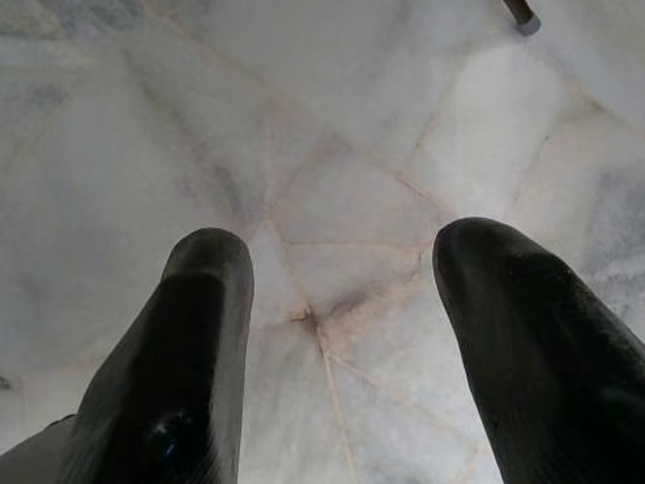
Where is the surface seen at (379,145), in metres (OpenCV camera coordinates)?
(0.075, -0.128, 0.705)

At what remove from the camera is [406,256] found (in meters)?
0.682

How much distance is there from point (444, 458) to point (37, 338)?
518 mm

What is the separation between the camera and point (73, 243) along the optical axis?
646 mm

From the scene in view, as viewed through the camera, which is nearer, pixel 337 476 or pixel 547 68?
pixel 337 476

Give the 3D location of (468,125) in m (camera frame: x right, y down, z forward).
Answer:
(0.196, -0.156, 0.721)

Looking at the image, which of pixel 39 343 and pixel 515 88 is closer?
pixel 39 343

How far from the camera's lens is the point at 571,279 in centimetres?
9.3

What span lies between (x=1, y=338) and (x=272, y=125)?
0.428 m

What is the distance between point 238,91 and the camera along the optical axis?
27.59 inches

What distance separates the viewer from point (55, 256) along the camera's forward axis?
0.642 m

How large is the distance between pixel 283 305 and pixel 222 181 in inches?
7.03

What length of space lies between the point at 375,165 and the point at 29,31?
49.5cm

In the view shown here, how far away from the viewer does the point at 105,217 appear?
65.6cm

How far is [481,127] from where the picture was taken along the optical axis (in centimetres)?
72.2

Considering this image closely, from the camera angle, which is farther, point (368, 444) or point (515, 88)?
point (515, 88)

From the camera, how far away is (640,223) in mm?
722

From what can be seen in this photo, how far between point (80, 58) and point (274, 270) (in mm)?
385

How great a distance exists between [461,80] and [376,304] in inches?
13.00

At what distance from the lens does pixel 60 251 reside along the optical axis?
2.111 feet

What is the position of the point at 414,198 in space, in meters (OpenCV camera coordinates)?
(0.120, -0.056, 0.696)
